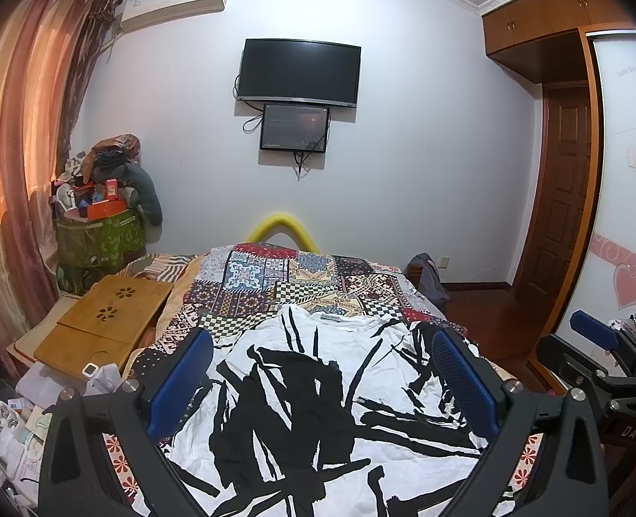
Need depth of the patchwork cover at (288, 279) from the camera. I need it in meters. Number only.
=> 0.89
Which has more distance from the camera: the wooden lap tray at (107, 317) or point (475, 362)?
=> wooden lap tray at (107, 317)
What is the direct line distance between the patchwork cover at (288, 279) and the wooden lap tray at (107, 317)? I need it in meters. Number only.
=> 0.62
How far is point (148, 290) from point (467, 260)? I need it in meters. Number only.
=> 2.21
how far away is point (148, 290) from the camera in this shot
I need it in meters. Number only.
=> 0.78
